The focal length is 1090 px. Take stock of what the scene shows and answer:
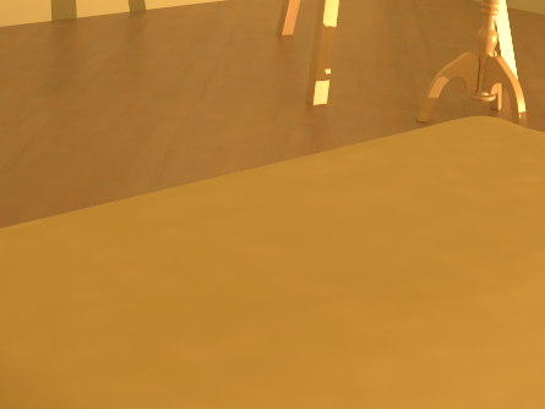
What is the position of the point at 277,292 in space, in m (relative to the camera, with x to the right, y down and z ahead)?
(0.00, 0.09, 1.16)

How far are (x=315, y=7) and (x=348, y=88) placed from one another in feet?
4.81

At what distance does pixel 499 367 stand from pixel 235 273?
309 millimetres

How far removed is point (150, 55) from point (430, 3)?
179 cm

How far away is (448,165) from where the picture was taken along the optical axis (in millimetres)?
1578

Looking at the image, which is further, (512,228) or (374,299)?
(512,228)

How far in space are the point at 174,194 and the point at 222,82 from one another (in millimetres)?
2272

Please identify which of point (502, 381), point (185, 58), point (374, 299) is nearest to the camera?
point (502, 381)

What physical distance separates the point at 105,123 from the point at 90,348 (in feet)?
7.19

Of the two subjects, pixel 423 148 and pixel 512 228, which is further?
pixel 423 148

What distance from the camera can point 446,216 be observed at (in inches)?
54.9

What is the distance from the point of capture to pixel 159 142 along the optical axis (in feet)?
9.87

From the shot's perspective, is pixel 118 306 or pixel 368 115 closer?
pixel 118 306

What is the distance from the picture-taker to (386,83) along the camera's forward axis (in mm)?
3725

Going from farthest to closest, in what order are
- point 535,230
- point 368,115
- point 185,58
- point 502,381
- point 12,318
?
point 185,58 > point 368,115 > point 535,230 > point 12,318 > point 502,381

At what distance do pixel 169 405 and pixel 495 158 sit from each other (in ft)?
2.73

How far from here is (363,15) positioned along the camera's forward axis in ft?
16.0

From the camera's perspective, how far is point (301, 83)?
3.68 metres

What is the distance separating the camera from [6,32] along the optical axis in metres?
4.28

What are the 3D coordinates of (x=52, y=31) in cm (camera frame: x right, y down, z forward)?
(-90, -70, 433)

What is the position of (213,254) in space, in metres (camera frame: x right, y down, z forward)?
(-0.07, 0.06, 1.25)

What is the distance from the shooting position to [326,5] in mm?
3402

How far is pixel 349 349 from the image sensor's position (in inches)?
41.3
